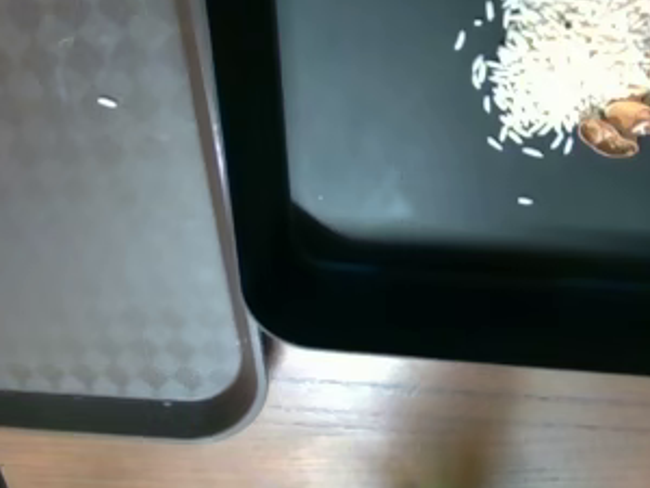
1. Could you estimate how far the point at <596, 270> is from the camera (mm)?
approx. 261 mm
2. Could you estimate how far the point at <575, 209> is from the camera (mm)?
approx. 250 mm
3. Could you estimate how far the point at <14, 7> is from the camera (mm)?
approx. 249 mm
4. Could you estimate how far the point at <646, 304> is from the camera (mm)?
approx. 256 mm
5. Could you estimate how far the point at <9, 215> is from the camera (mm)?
approx. 299 mm
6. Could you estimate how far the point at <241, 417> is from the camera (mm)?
approx. 316 mm
